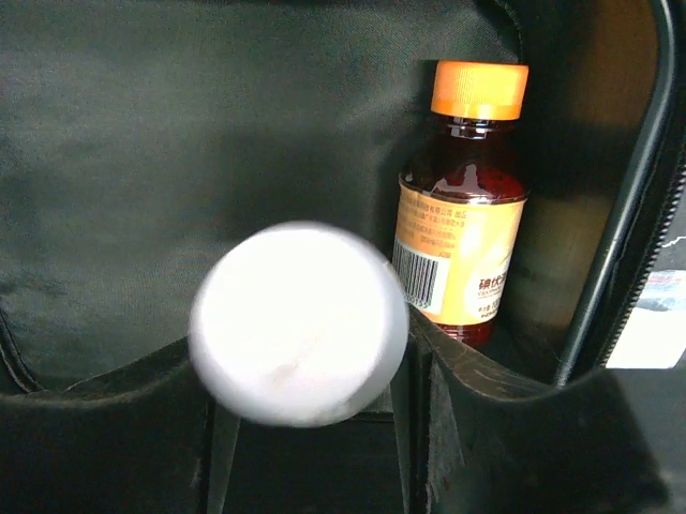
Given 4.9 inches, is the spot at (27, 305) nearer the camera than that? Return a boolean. False
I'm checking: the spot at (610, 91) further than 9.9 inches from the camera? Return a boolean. False
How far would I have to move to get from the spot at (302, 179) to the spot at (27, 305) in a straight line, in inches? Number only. 6
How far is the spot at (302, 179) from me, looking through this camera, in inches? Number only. 7
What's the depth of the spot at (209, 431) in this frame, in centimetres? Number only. 10
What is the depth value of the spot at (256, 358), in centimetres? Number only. 8
